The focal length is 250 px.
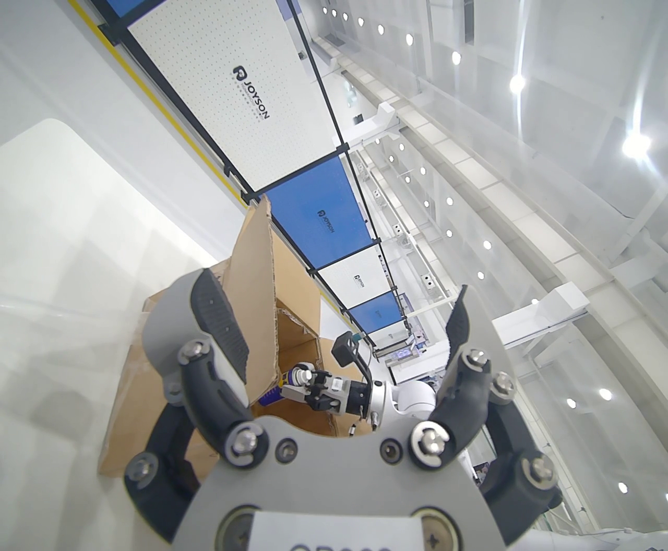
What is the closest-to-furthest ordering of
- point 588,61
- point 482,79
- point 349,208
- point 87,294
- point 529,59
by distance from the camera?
point 87,294
point 349,208
point 588,61
point 529,59
point 482,79

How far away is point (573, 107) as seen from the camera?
581.1cm

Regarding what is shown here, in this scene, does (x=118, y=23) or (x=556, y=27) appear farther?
(x=556, y=27)

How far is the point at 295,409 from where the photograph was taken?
0.51 meters

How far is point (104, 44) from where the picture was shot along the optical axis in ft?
4.33

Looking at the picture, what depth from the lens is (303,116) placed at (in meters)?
2.08

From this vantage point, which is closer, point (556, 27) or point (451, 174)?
point (556, 27)

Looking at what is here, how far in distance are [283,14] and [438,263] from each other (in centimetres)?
929.5

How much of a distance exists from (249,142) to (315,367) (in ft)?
7.27

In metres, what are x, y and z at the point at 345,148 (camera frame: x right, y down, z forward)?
(0.049, -1.224, 2.376)

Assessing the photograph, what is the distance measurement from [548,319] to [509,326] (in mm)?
923

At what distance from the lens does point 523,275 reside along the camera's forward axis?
7.57m

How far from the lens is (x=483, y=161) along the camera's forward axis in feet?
28.50

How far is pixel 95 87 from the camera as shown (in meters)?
1.17

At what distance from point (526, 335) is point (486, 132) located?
693.4 centimetres

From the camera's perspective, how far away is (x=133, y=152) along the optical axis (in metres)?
1.30

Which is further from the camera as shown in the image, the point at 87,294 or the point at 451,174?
the point at 451,174

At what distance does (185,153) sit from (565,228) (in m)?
9.27

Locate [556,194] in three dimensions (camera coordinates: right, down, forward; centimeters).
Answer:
(645.3, -241.9, 712.2)

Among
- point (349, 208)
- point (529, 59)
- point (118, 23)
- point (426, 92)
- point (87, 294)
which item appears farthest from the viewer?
point (426, 92)

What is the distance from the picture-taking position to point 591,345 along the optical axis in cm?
586.9

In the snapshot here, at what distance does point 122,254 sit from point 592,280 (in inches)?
349.96

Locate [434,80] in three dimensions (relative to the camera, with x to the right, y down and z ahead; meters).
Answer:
(3.662, -7.601, 9.316)
